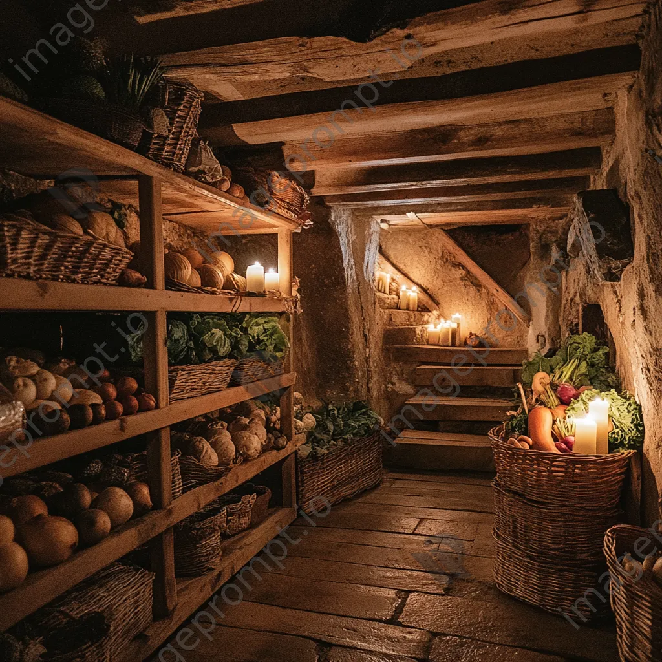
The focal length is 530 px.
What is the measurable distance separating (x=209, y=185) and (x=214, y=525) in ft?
5.80

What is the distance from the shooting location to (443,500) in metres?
4.26

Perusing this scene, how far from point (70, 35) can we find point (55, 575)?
81.2 inches

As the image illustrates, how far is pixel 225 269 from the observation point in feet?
10.1

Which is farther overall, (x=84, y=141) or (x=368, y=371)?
(x=368, y=371)

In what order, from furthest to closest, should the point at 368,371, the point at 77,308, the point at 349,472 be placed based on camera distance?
the point at 368,371 > the point at 349,472 > the point at 77,308

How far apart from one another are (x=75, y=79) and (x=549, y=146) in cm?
268

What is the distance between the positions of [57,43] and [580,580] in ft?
10.5

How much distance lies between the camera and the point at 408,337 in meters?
5.92

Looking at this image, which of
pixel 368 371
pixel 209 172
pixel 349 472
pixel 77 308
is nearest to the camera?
pixel 77 308

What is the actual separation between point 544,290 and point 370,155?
10.6ft

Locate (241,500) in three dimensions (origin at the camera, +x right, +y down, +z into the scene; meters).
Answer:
(-0.54, 1.02, 3.17)

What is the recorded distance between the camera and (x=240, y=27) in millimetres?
2139

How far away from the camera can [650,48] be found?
2.09 meters

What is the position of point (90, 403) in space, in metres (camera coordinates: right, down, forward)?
(-0.91, 0.27, 2.00)

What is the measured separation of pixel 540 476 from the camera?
101 inches

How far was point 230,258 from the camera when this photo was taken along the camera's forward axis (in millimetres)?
3141

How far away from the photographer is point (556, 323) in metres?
5.62

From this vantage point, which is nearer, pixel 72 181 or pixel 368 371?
pixel 72 181

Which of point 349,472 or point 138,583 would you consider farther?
point 349,472

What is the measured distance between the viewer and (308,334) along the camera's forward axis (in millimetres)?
4934

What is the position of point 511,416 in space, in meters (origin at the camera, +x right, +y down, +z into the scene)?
(1.19, 0.56, 3.47)

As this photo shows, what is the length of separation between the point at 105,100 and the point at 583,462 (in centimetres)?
254
